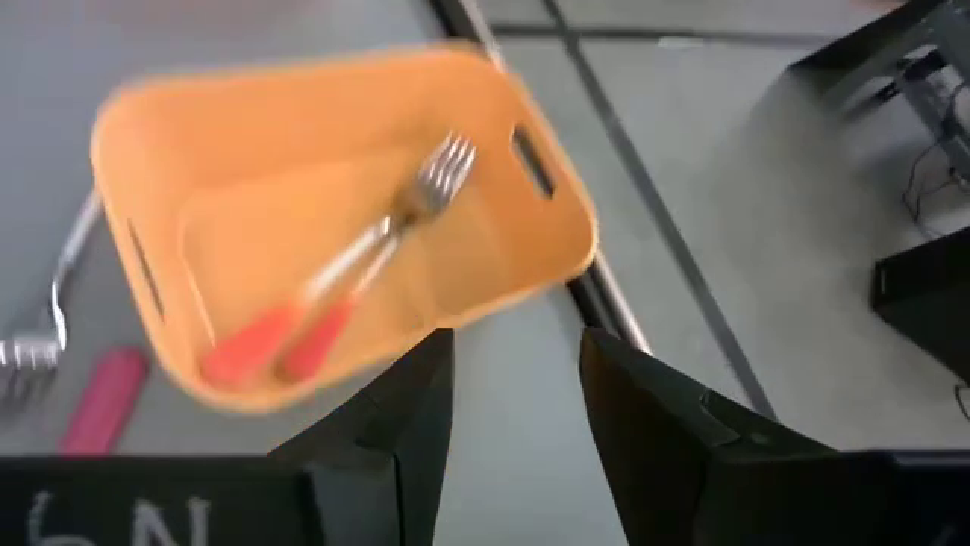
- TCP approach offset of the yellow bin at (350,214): 19.2 cm.
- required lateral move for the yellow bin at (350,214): Left.
